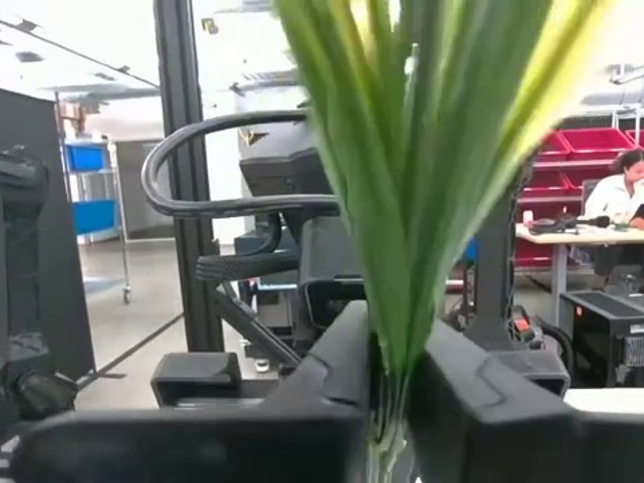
Let me check the distance from the spot at pixel (538, 373) to the spot at pixel (15, 98). Use feet. 9.6
Tell me if the spot at pixel (595, 235) is beyond 4ft from the camera. Yes.
Is the spot at pixel (74, 349) in front of the spot at pixel (600, 403), as seen from the camera? No.
Which is at a greater distance from the camera, the spot at pixel (554, 149) or the spot at pixel (15, 98)? spot at pixel (554, 149)
